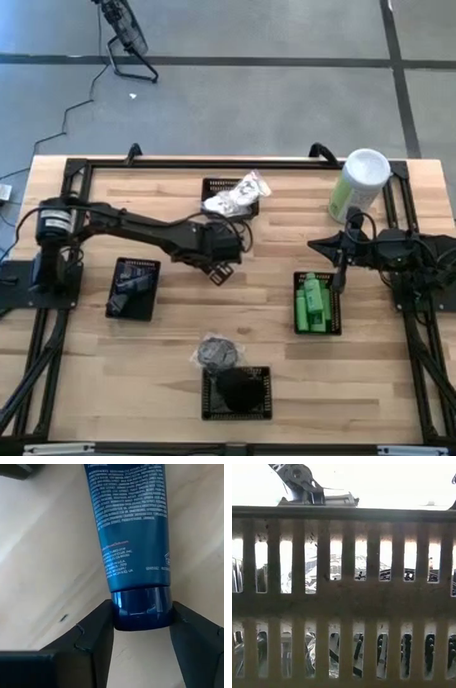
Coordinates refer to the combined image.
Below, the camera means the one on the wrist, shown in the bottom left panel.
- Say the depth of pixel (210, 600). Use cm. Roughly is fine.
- Approx. 11 centimeters.
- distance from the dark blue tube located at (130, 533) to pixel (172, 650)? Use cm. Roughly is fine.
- Approx. 7 centimeters.
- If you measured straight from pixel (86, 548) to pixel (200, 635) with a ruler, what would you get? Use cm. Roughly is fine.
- Approx. 9 centimeters.
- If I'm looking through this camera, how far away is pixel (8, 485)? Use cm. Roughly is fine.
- Approx. 14 centimeters.
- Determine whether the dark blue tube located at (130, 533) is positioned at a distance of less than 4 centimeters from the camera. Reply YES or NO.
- NO.
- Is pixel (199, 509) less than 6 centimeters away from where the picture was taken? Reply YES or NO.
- NO.
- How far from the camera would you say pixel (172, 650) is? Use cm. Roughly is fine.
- Approx. 12 centimeters.
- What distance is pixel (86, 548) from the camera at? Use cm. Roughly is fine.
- Approx. 13 centimeters.
